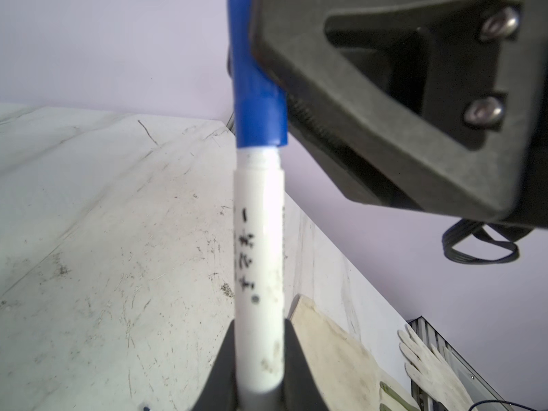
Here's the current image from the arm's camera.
How much further away from here is the spot at pixel (162, 222) than the spot at pixel (484, 162)? Answer in a sentence. Along the optical axis, the spot at pixel (162, 222) is offset behind the spot at pixel (484, 162) by 10.5 inches.
Checking: how far is the spot at pixel (106, 17) from my camera right now? Answer in a sentence. The spot at pixel (106, 17) lies at roughly 12.7 inches from the camera.
Which one is deeper in the image, the spot at pixel (79, 60) or the spot at pixel (94, 341)? Answer in a sentence. Depth comparison of the spot at pixel (94, 341) and the spot at pixel (79, 60): the farther is the spot at pixel (79, 60).
At what distance from the camera does the spot at pixel (98, 341) appear? Answer in a sentence. The camera sees the spot at pixel (98, 341) at a depth of 8.1 inches.
